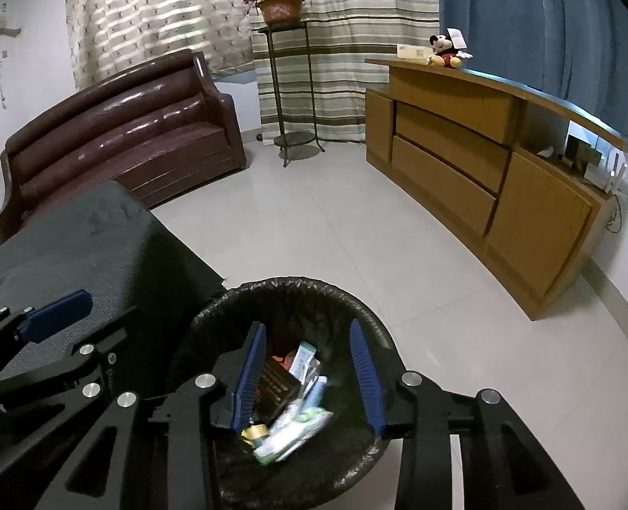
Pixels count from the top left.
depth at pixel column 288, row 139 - 66.9 inches
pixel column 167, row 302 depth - 9.1 inches
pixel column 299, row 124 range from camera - 71.4 inches
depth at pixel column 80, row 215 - 13.3 inches
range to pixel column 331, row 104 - 66.6 inches
